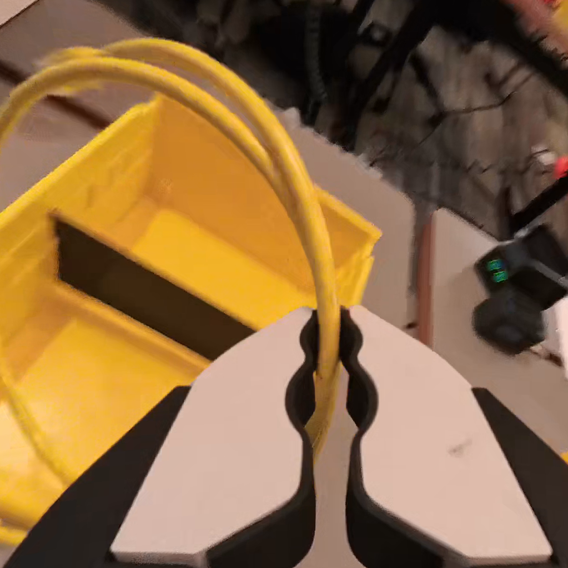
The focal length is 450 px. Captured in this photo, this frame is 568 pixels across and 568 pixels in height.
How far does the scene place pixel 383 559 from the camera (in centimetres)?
6.6

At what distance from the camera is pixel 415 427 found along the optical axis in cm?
8.0

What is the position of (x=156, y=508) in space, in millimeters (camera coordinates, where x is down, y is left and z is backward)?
(36, 20, -68)

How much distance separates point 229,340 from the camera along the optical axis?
1.107ft

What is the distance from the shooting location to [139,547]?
0.063 metres

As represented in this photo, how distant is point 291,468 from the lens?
0.073 m

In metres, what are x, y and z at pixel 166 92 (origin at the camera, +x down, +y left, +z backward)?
(-0.051, 0.031, -0.137)

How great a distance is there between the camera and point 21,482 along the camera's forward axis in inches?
9.45

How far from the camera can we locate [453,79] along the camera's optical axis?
9.578 feet

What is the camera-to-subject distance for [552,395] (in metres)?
0.527

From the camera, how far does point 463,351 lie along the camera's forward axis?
0.500 metres

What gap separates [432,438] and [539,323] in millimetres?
508

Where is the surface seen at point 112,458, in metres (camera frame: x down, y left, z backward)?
(0.031, 0.030, -0.079)
